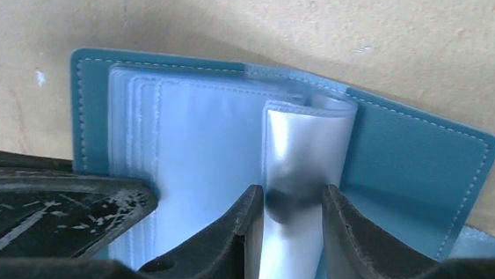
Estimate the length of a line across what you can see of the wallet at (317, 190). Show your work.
True span ≈ 14.7 cm
Edges: (74, 165), (471, 207)
Apparent span = √((471 - 74)² + (207 - 165)²) = 399 px
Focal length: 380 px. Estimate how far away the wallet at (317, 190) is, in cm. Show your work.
Depth = focal length × true span / apparent span = 380 × 14.7 / 399 = 14.0 cm
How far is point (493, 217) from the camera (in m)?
0.154
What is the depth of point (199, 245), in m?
0.086
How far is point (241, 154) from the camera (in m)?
0.144
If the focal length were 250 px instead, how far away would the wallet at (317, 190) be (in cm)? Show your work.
Depth = focal length × true span / apparent span = 250 × 14.7 / 399 = 9.2 cm
